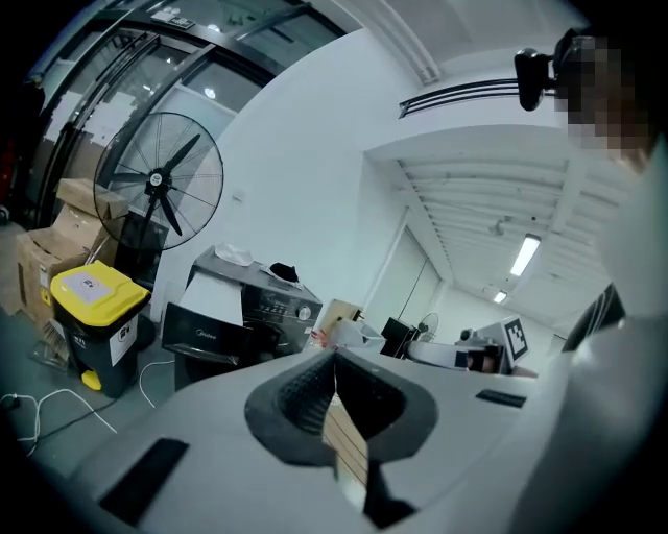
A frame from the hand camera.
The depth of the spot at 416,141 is 110.9 cm.
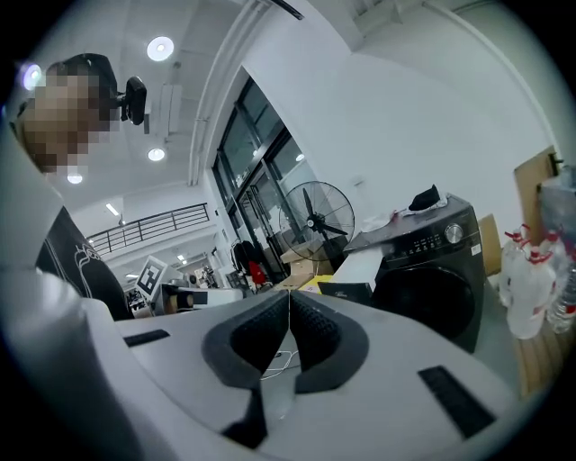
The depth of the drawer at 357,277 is 44.4 cm.
